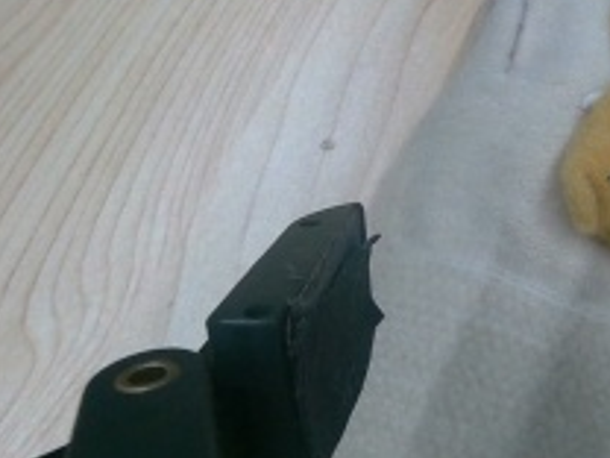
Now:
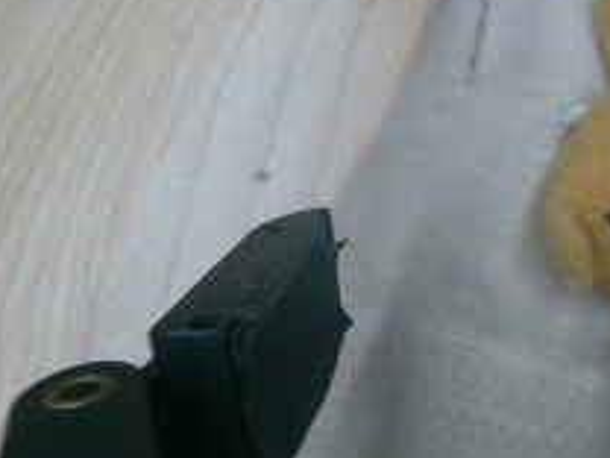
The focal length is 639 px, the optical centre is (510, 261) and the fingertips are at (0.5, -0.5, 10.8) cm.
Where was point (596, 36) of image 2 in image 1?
out of view
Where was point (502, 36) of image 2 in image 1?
[537, 35]
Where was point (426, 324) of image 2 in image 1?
[461, 259]
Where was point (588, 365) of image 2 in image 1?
[589, 299]
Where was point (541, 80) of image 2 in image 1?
[566, 72]
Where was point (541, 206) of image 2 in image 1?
[560, 168]
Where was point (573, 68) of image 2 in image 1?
[593, 63]
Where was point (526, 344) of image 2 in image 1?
[540, 279]
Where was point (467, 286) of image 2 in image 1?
[496, 229]
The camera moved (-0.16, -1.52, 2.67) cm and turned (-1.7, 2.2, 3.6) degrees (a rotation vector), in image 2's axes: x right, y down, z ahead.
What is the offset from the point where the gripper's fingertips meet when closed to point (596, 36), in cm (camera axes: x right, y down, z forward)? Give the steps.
Match in image 1: out of view, so can't triangulate
Estimated depth ≈ 13.1 cm
Right of the camera = (x - centre x) × depth / focal length = (596 - 510) × 13.1 / 639 = 1.8 cm
Down from the camera = (y - centre y) × depth / focal length = (36 - 261) × 13.1 / 639 = -4.6 cm
From the fingertips = (right, down, depth) - fingertips = (1.8, -4.6, 13.1) - (0.5, -0.5, 10.8) = (1.3, -4.1, 2.3) cm
Would the fingertips close on that exact spot? no
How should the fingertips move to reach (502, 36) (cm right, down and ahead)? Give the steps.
Match in image 1: (537, 35)
Lens distortion: small
With the camera's turn undone = (537, 35) rotated by (1.7, -2.2, -3.6) degrees = (498, 13)
Parallax in y = 13 - 36 = -23 px
Pixels from centre = 13 - 261 = -248 px
Depth = (focal length × move down - pixels from centre × move ahead) / parallax = (639 × (-1.52) - (-248) × 2.67) / (-23) = (-971.28 - (-662.16)) / (-23) = -309.12 / (-23) = 13.4 cm
Right of the camera = (x - centre x) × depth / focal length = (502 - 510) × 13.4 / 639 = -0.2 cm
Down from the camera = (y - centre y) × depth / focal length = (36 - 261) × 13.4 / 639 = -4.7 cm
From the fingertips = (right, down, depth) - fingertips = (-0.2, -4.7, 13.4) - (0.5, -0.5, 10.8) = (-0.7, -4.2, 2.6) cm
Would the fingertips close on that exact spot? no
